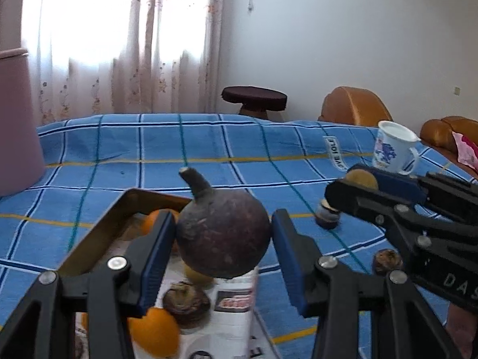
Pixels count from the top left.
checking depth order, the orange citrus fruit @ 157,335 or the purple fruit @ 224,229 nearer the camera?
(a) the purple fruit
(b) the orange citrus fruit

(a) the purple fruit

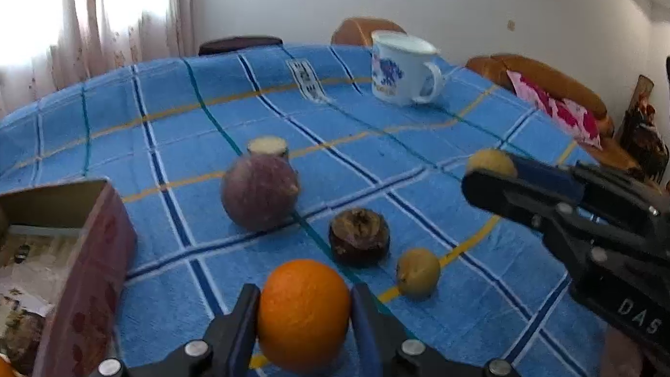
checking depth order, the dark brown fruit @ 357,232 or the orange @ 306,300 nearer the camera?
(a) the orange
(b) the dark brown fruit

(a) the orange

